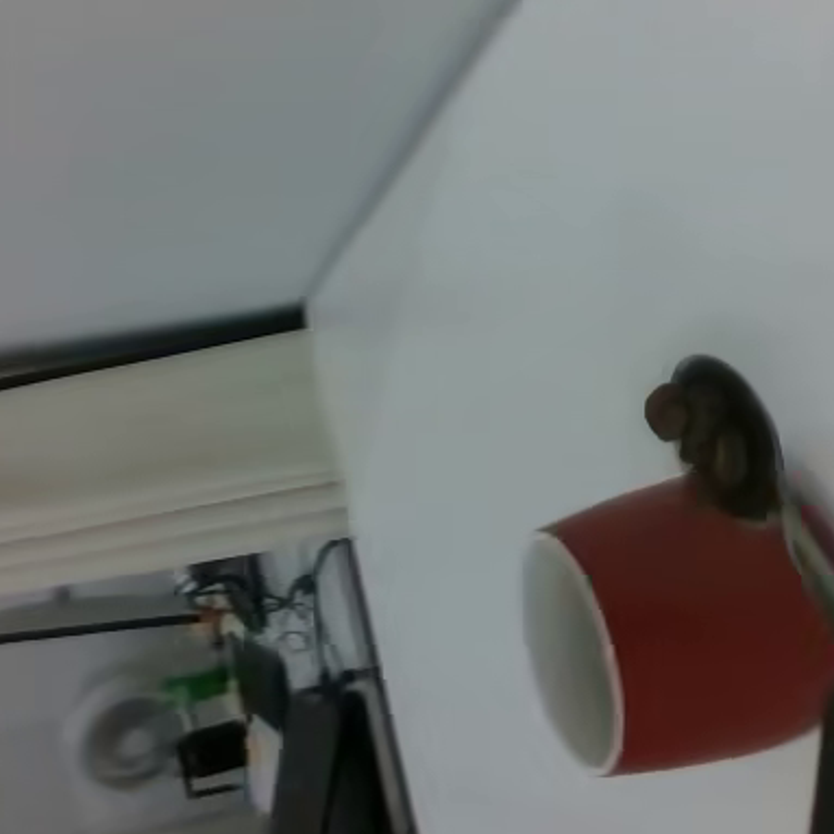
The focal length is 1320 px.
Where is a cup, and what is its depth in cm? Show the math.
Pixel: (682, 645)
Opposite edges: (632, 492), (720, 759)
Apparent size = √((720 − 632)² + (759 − 492)²) = 281 px
Real size ≈ 8.6 cm
Depth = focal length × real size ÷ apparent size = 1320 × 8.6 ÷ 281 = 40.4 cm
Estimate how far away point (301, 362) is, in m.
1.048
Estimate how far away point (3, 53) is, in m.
0.521
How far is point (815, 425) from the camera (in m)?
0.424
